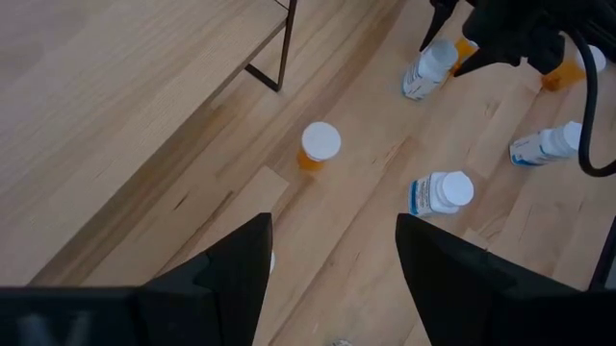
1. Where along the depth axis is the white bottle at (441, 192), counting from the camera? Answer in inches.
13.8 inches
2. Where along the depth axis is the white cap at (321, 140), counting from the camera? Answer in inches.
13.9 inches
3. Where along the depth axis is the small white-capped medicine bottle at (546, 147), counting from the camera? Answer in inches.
16.2 inches
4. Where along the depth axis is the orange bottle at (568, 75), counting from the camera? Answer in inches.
18.8 inches
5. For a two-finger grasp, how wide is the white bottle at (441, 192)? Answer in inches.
1.9 inches
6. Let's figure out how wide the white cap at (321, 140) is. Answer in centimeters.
4.5 centimeters
